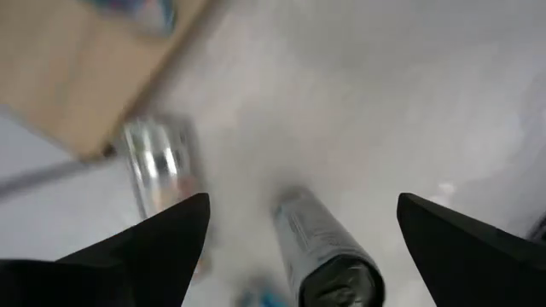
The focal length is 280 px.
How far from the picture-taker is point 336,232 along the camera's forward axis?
19.7cm

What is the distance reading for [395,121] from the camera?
1.027 ft

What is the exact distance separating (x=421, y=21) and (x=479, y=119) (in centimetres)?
13.5

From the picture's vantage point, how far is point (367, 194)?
32.4 cm

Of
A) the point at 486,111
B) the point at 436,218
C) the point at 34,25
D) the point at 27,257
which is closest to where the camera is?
the point at 436,218

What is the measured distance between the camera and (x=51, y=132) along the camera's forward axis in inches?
9.18

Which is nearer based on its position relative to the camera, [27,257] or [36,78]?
[36,78]

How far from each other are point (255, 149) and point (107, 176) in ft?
0.518

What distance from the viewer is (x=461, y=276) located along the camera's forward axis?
0.073 m

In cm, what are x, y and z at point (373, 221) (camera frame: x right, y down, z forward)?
(11.7, 7.8, 33.0)

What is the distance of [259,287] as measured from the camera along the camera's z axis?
308mm

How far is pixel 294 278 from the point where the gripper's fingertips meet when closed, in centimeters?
8.5

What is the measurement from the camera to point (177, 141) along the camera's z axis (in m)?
0.251

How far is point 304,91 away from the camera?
29.7cm

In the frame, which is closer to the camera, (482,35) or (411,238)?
(411,238)

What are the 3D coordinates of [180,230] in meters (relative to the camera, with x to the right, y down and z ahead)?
(-0.028, 0.022, 0.081)

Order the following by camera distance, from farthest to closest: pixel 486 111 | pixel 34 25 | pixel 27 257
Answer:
pixel 486 111 > pixel 27 257 > pixel 34 25

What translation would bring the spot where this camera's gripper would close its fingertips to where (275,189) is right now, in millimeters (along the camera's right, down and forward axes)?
(-10, 19, 201)

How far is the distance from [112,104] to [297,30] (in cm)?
19.1

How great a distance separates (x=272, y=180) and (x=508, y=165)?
29.3 cm

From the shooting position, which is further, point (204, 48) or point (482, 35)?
point (482, 35)

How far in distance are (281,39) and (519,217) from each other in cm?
37.1

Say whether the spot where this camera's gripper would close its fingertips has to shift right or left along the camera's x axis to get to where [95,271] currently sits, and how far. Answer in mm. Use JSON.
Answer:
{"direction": "left", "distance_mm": 43}

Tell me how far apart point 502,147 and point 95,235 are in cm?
48.4

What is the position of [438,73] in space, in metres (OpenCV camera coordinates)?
(0.184, -0.093, 0.310)

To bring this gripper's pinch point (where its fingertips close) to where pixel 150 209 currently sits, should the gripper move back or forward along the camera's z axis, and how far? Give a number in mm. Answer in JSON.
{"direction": "forward", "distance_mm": 131}

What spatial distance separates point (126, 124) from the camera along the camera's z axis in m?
0.231
